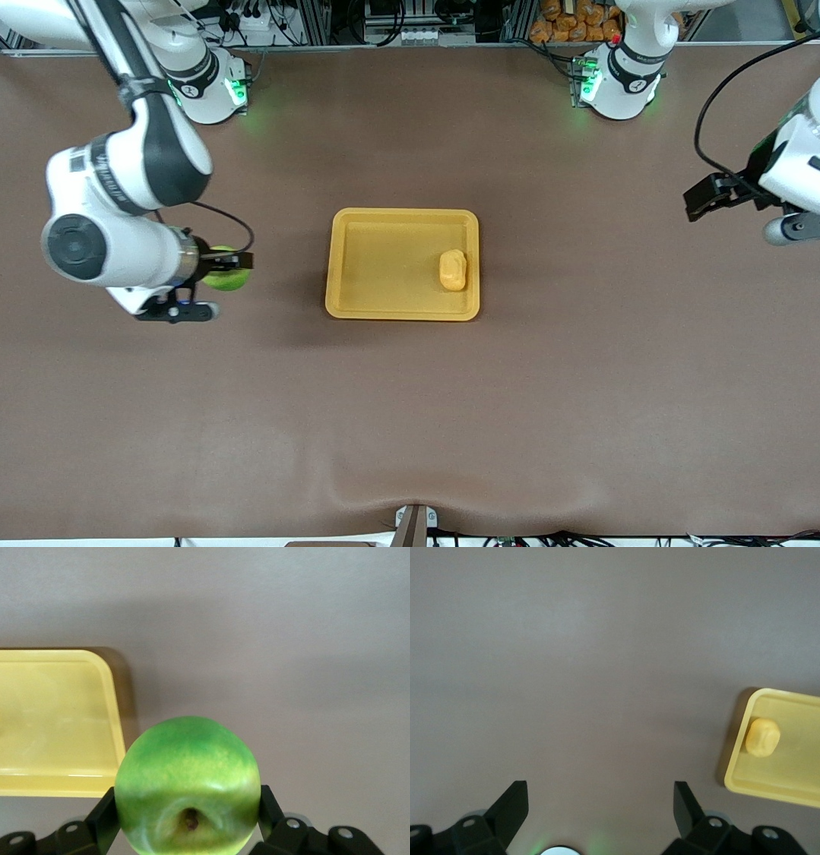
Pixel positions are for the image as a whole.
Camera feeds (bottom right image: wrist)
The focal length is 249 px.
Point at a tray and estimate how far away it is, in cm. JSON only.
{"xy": [788, 778], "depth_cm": 59.7}
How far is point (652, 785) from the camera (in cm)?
62.6
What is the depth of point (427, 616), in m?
0.579
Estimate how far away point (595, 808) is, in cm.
65.2
